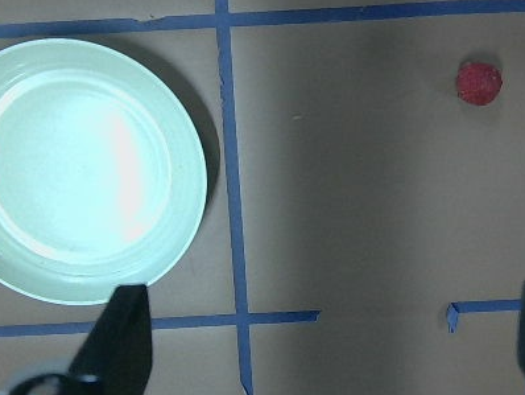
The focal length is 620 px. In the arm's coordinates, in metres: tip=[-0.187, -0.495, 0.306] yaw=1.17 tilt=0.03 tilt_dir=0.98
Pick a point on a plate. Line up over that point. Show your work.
Plate: pixel (69, 159)
Going straight down, the gripper lands at: (300, 115)
Offset right in the picture ≈ -0.174 m
Offset up in the picture ≈ -0.029 m
Picture right, in the arm's axes = (cos(yaw), sin(yaw)) = (cos(1.17), sin(1.17)) = (0.390, 0.921)
Picture up, in the arm's axes = (-sin(yaw), cos(yaw)) = (-0.921, 0.390)
Move = offset right * picture right + offset up * picture up = -0.174 * (0.390, 0.921) + (-0.029) * (-0.921, 0.390) = (-0.041, -0.172) m
New position = tip + move = (-0.187, -0.495) + (-0.041, -0.172) = (-0.228, -0.667) m
Distance to move = sqrt((-0.041)^2 + (-0.172)^2) = 0.177 m
Already lined up (within 0.02 m)? 0.177 >= 0.02, so no
